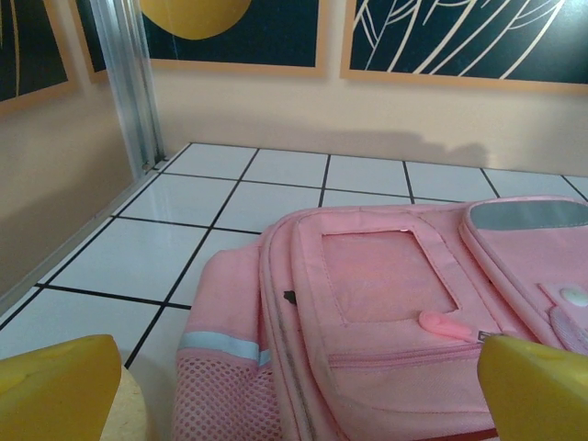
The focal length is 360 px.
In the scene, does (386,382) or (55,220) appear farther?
(55,220)

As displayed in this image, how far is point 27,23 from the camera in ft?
1.089

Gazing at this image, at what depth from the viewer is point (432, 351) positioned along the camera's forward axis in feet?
0.593

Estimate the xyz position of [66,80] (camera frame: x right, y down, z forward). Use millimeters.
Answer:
(-241, -152, 383)

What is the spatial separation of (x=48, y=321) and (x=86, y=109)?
269 mm

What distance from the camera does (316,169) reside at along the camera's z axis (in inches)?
18.11

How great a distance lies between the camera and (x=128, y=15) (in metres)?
0.432

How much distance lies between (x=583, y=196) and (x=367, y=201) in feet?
0.847

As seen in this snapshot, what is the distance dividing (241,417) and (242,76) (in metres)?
0.410

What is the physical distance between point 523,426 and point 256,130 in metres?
0.469

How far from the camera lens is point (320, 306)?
207 millimetres

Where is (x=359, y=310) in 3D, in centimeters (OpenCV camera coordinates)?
(3.9, 5.1, 20.8)

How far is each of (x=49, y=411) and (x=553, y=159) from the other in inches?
21.76

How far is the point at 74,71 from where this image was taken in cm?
39.3

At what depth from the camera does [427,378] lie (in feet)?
0.545

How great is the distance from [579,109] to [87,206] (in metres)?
0.592

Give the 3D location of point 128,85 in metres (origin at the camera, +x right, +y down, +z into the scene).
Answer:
(-0.212, -0.176, 0.465)

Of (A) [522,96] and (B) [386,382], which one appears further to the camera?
(A) [522,96]

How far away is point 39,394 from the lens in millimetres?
67

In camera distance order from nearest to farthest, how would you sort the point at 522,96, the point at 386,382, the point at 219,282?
the point at 386,382, the point at 219,282, the point at 522,96

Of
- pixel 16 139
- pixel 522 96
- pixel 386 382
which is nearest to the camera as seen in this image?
pixel 386 382

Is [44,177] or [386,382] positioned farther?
[44,177]

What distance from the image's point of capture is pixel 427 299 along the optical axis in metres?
0.216
